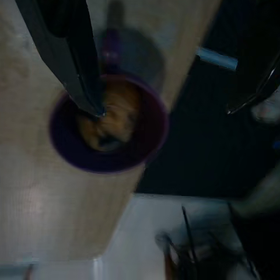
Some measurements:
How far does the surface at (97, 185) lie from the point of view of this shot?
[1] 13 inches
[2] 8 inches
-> [1]
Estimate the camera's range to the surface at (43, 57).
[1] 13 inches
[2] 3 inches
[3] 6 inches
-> [2]
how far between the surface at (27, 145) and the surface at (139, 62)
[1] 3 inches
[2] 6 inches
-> [2]
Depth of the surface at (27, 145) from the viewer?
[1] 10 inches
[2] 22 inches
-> [1]
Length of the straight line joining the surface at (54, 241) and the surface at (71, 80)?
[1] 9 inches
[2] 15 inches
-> [2]
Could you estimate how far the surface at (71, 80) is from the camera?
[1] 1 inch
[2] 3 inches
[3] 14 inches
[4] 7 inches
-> [2]
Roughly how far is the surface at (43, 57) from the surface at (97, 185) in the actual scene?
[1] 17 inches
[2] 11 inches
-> [2]
